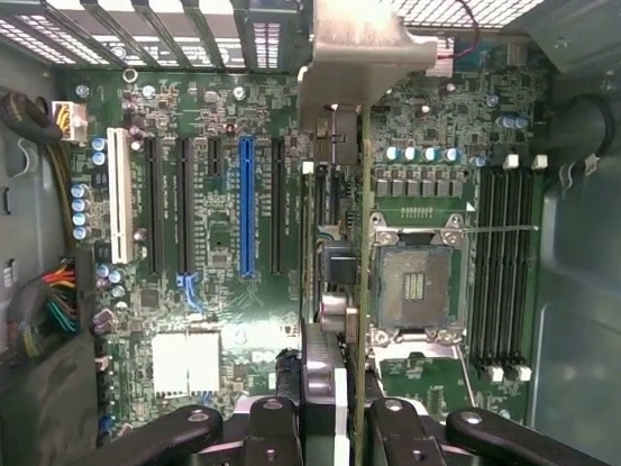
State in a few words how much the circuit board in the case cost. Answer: Can't tell from the photo.
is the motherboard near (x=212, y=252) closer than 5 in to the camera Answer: No
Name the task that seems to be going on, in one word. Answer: Assembly
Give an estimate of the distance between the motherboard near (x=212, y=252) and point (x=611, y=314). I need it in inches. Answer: Approx. 9.5 in
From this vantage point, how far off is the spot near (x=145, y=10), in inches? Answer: Approx. 7.2 in
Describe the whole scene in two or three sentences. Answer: The view looks down into an open metal computer case with a large green circuit board inside. A dark gripper reaches in from the bottom edge, holding an upright card with a metal bracket over the middle of the board. Expansion slots, including a blue one and a white one, are on the left, with a square processor socket area and long black memory slots on the right.
